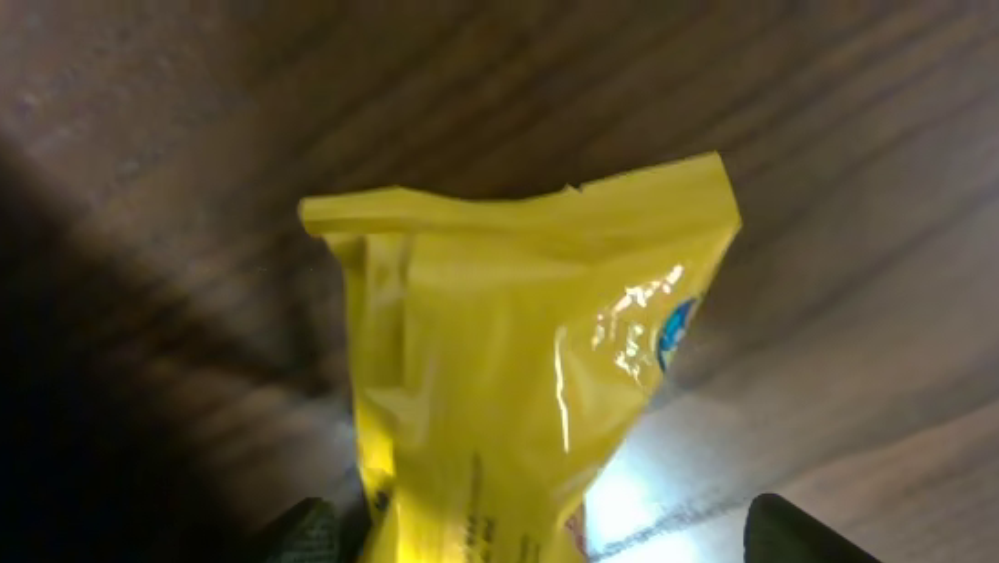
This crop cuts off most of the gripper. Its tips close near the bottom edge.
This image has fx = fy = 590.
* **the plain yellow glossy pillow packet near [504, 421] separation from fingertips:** 1.0 inches
